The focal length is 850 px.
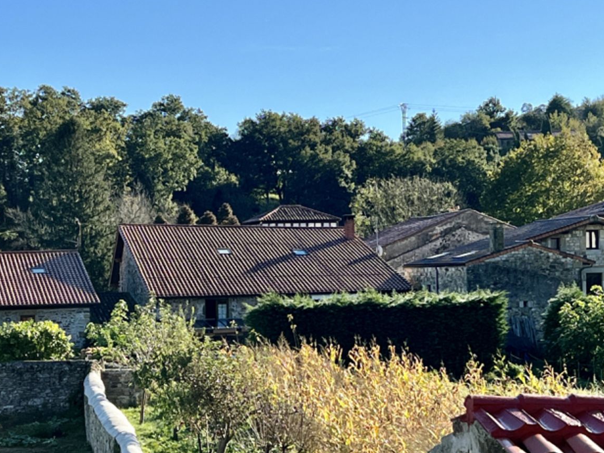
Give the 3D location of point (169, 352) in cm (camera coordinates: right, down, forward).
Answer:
(-204, 195, 1295)

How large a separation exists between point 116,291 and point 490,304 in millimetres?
16890

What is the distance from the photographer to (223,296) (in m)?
31.0

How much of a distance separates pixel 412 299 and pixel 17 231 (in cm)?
3235

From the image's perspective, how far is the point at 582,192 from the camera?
56037mm

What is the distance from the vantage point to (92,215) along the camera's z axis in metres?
51.0

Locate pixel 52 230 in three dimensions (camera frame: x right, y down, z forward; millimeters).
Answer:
(-15092, 201, 50235)

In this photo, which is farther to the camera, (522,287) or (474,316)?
(522,287)

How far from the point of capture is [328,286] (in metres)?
32.2

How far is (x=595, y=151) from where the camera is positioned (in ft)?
192

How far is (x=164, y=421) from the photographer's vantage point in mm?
15853

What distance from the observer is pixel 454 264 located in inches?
1288

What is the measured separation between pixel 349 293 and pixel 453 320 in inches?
271

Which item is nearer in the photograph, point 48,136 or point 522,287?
point 522,287

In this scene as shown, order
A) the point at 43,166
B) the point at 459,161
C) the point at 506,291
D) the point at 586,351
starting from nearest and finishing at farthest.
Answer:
the point at 586,351, the point at 506,291, the point at 43,166, the point at 459,161

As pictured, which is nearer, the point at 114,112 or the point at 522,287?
the point at 522,287

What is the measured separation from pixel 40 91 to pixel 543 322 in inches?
1904

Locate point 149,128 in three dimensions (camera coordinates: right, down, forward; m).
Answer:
(-11.31, -7.27, 62.52)

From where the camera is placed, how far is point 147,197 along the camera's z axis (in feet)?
193

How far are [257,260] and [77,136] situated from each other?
24023 millimetres

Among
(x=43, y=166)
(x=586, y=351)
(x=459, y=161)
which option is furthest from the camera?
(x=459, y=161)

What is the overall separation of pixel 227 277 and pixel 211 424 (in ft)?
68.0

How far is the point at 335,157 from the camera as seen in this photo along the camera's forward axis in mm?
65582
